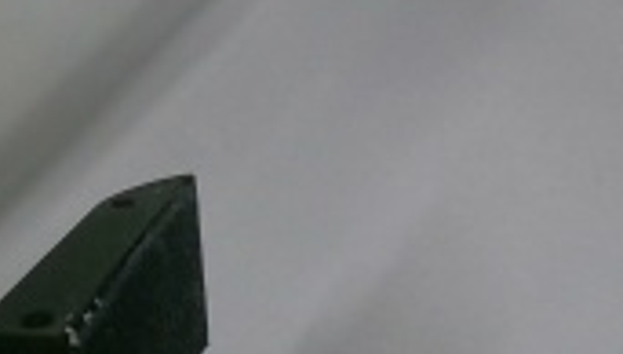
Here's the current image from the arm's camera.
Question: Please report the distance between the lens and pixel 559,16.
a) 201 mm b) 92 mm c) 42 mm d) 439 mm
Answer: a

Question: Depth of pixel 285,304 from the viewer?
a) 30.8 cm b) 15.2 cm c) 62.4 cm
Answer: b

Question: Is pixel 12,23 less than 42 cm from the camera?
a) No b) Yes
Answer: b

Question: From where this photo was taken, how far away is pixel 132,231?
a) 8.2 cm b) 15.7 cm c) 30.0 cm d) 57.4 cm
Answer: a

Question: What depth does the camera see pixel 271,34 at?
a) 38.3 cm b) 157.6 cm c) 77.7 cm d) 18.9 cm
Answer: d

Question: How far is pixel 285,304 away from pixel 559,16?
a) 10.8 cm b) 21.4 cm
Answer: a

